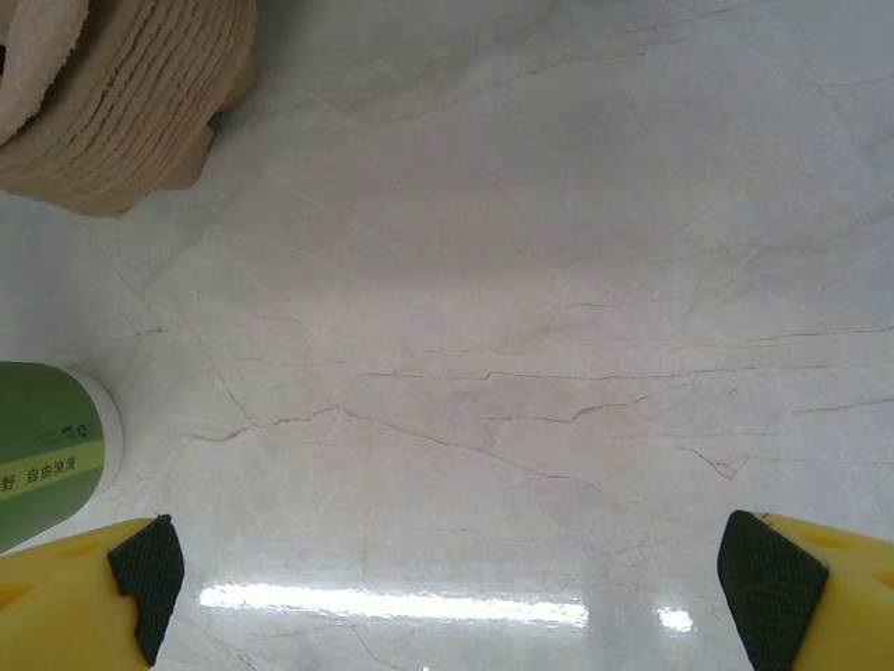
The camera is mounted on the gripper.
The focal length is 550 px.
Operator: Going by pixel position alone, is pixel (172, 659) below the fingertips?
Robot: yes
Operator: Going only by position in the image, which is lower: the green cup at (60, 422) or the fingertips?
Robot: the fingertips
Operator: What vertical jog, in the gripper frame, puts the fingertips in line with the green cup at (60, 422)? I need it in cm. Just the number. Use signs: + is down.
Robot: 4.2
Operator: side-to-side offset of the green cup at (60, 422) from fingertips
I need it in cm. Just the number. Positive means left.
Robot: 14.0
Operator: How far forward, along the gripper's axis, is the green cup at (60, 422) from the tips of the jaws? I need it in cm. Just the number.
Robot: 9.5
